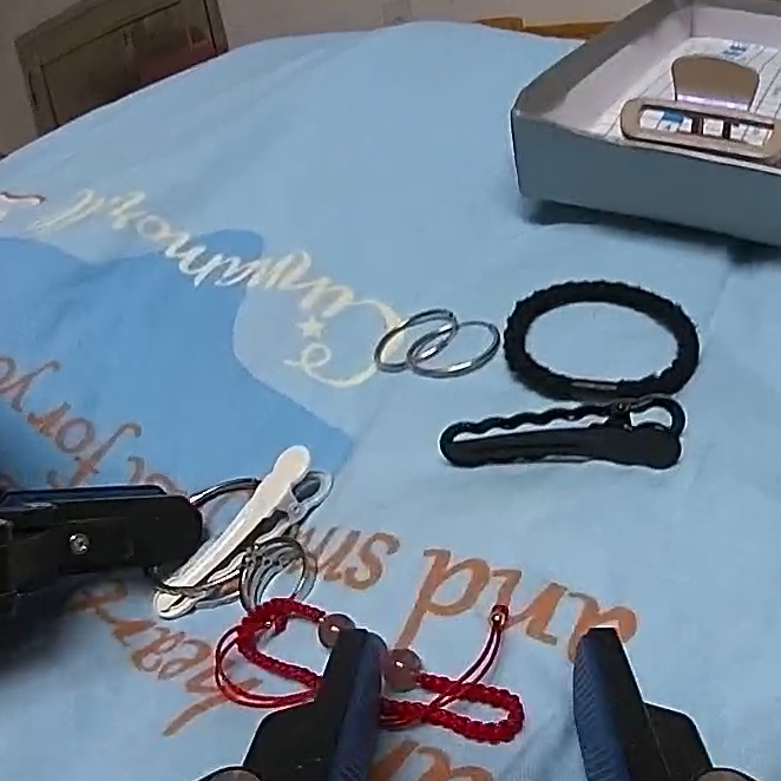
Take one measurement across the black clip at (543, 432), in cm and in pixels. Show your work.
Actual size ~ 5.8 cm
Opposite edges: (442, 432), (681, 432)
Size in the image = 681 - 442 = 239 px
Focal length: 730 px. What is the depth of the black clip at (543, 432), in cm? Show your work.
Distance from the camera = focal length * actual size / size in the image = 730 * 5.8 / 239 = 17.7 cm
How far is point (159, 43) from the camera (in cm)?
144.5
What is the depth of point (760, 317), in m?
0.211
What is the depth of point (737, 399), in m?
0.180
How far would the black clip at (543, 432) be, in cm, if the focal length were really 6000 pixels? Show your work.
Distance from the camera = focal length * actual size / size in the image = 6000 * 5.8 / 239 = 145.6 cm
